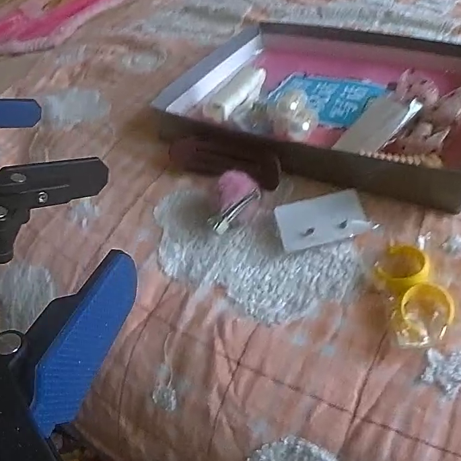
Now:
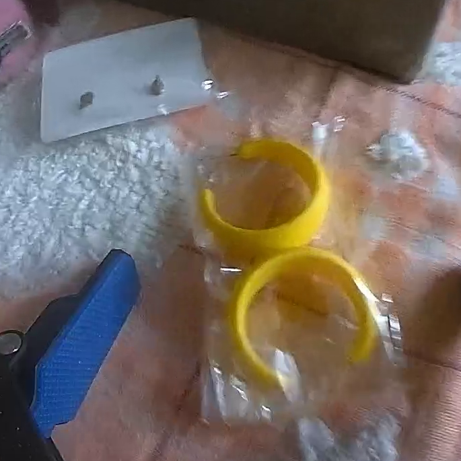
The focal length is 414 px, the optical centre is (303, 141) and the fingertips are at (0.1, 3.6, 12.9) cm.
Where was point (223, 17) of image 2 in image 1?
[364, 187]
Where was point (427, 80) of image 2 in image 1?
out of view
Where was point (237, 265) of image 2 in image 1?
[394, 295]
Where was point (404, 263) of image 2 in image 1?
out of view
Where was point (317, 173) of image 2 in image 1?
[424, 257]
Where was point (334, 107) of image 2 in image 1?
[426, 228]
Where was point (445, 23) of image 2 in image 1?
out of view
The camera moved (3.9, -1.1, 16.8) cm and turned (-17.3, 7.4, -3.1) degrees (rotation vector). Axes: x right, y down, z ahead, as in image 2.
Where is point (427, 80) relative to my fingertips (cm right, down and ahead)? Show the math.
In image 1: out of view, so can't triangulate
Estimated depth ~ 14.7 cm
Right of the camera ~ 4.6 cm
Down from the camera ~ -2.2 cm
Offset = (right, down, depth) - fingertips = (4.6, -2.2, 14.7) - (0.1, 3.6, 12.9) = (4.5, -5.8, 1.8) cm
Between the fingers? no
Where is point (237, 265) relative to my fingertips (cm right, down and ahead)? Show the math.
In image 1: (394, 295)
Lens distortion: too large to triangulate
Estimated depth ~ 10.7 cm
Right of the camera = (x - centre x) * depth / focal length = (237 - 303) * 10.7 / 414 = -1.7 cm
Down from the camera = (y - centre y) * depth / focal length = (265 - 141) * 10.7 / 414 = 3.2 cm
Offset = (right, down, depth) - fingertips = (-1.7, 3.2, 10.7) - (0.1, 3.6, 12.9) = (-1.8, -0.4, -2.2) cm
Between the fingers? yes
